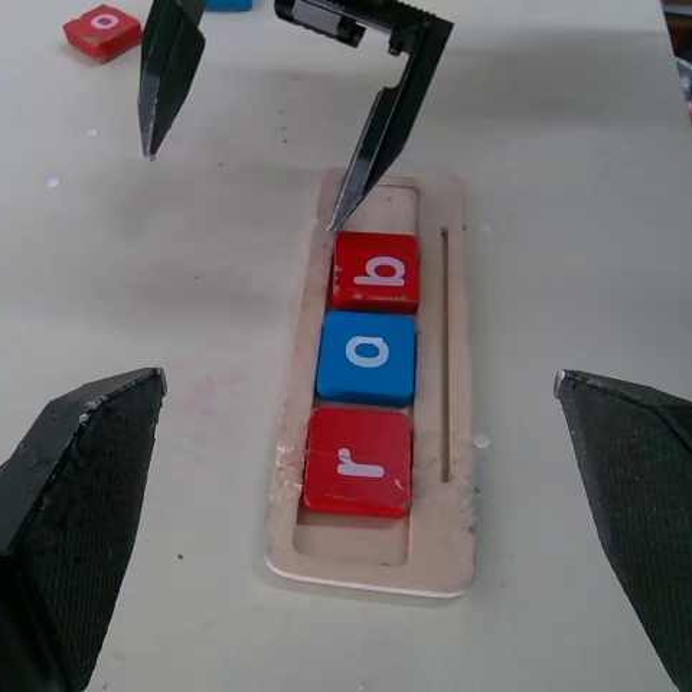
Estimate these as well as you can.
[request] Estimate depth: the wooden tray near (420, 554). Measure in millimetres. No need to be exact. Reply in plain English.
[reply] I'd say 161 mm.
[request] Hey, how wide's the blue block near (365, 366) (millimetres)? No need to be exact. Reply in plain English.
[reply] Roughly 31 mm.
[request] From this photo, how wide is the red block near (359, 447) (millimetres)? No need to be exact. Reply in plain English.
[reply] Best guess: 30 mm.
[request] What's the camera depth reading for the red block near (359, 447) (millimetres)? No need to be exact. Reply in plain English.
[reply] 172 mm, roughly.
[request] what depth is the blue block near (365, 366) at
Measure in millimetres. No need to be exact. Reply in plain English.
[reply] Somewhere near 187 mm.
